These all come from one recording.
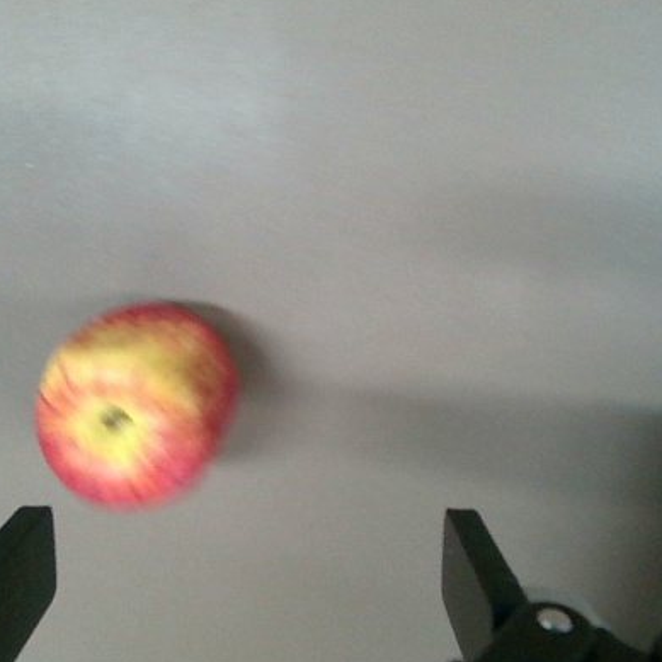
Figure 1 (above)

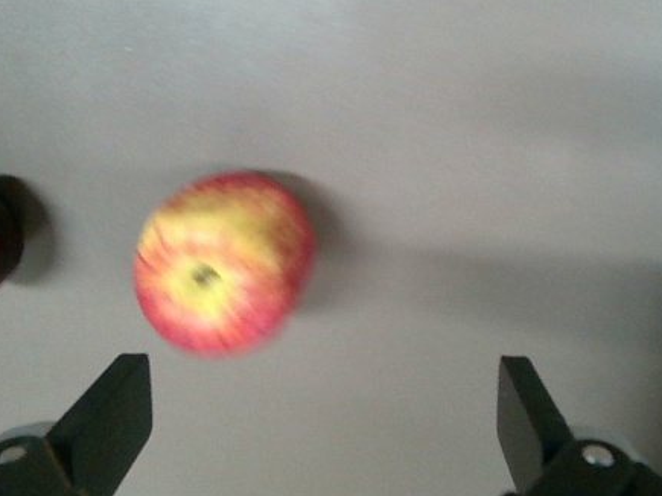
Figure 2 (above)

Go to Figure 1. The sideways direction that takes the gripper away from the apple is right.
